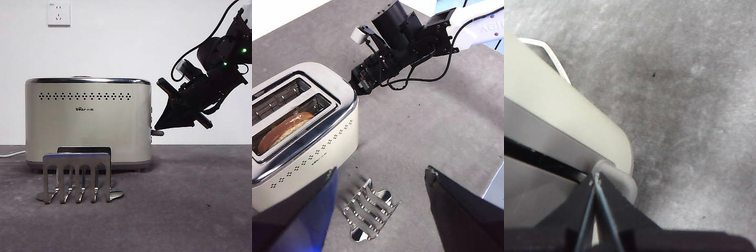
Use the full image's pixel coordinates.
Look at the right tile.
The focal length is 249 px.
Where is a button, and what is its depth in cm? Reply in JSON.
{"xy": [620, 180], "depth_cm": 14.5}
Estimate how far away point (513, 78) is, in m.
0.102
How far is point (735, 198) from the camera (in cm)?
16.9
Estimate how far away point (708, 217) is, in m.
0.173
